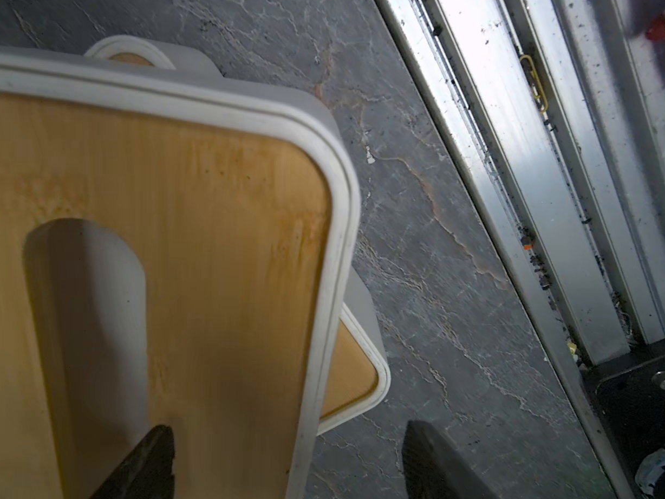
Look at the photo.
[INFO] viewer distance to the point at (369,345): 6.5 in
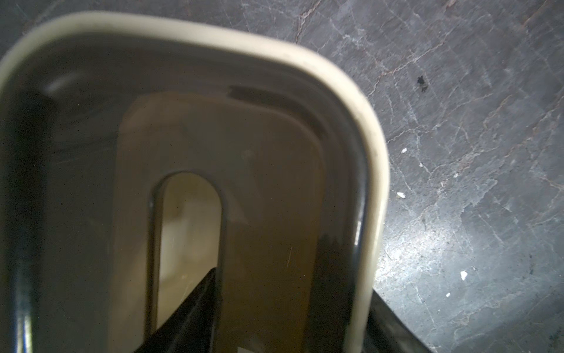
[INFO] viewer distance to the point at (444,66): 4.4 in
